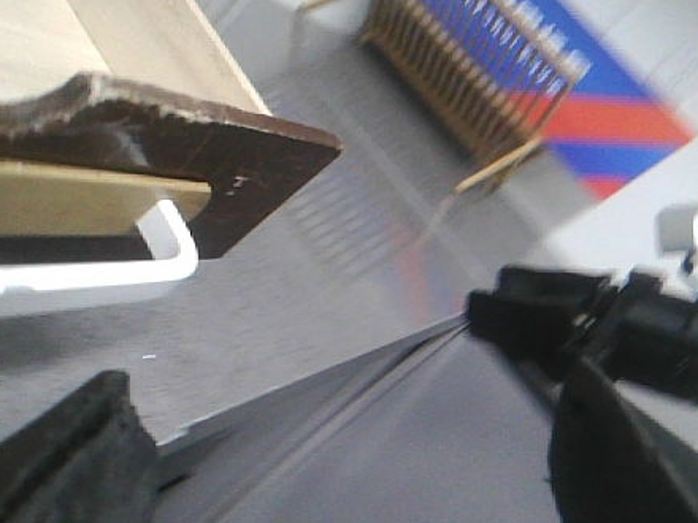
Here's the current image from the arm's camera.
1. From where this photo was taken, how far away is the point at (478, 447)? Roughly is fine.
It's 103 centimeters away.
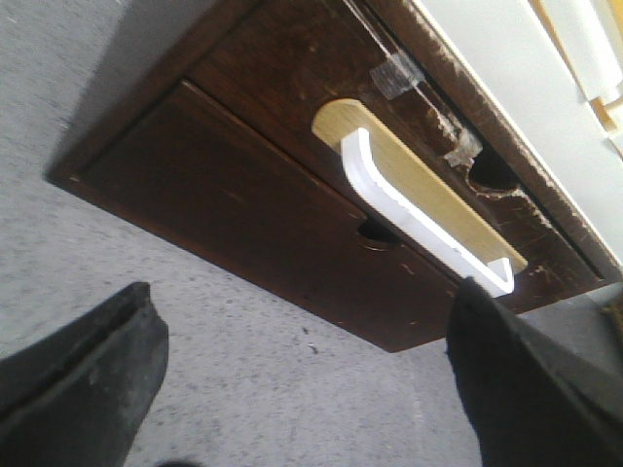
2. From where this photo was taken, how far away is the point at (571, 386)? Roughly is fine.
It's 7 centimeters away.
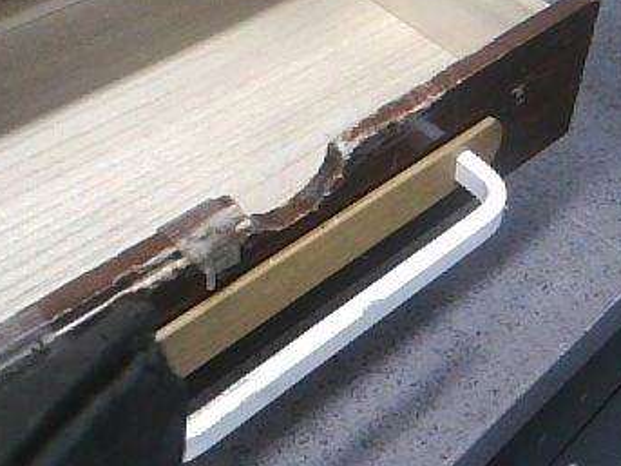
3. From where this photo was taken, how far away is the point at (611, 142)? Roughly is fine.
It's 54 centimeters away.
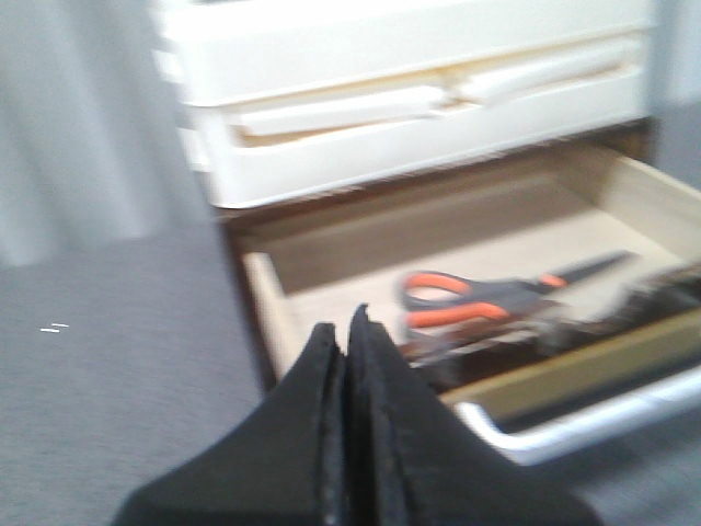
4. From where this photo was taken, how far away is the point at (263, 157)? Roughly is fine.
It's 33 centimeters away.
